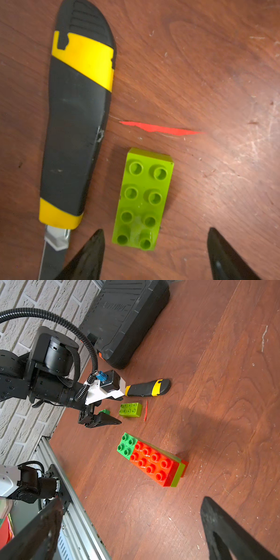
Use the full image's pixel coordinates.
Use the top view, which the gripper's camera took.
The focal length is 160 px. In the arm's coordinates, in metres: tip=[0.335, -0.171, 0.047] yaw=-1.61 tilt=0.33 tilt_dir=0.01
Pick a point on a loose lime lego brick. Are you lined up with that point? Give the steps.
Loose lime lego brick: pixel (143, 198)
Where the gripper would land: (158, 218)
Error right in the image ≈ -0.011 m
Error up in the image ≈ 0.013 m
Image right, in the arm's axes = (cos(yaw), sin(yaw)) = (cos(-1.61), sin(-1.61)) = (-0.039, -0.999)
Image up, in the arm's axes = (-sin(yaw), cos(yaw)) = (0.999, -0.039)
Move = error right × image right + error up × image up = -0.011 × (-0.039, -0.999) + 0.013 × (0.999, -0.039) = (0.013, 0.010) m
Goal = tip + move = (0.335, -0.171) + (0.013, 0.010) = (0.348, -0.161) m
Distance to move = √(0.013² + 0.010²) = 0.016 m
Lined up (within 0.02 m)? 0.016 < 0.02, so yes
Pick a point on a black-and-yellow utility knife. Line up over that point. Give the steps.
Black-and-yellow utility knife: pixel (77, 121)
Where the gripper would land: (158, 218)
Error right in the image ≈ -0.054 m
Error up in the image ≈ 0.063 m
Image right, in the arm's axes = (cos(yaw), sin(yaw)) = (cos(-1.61), sin(-1.61)) = (-0.039, -0.999)
Image up, in the arm's axes = (-sin(yaw), cos(yaw)) = (0.999, -0.039)
Move = error right × image right + error up × image up = -0.054 × (-0.039, -0.999) + 0.063 × (0.999, -0.039) = (0.065, 0.051) m
Goal = tip + move = (0.335, -0.171) + (0.065, 0.051) = (0.400, -0.120) m
Distance to move = √(0.065² + 0.051²) = 0.083 m
Already lined up (within 0.02 m)? 0.083 ≥ 0.02, so no
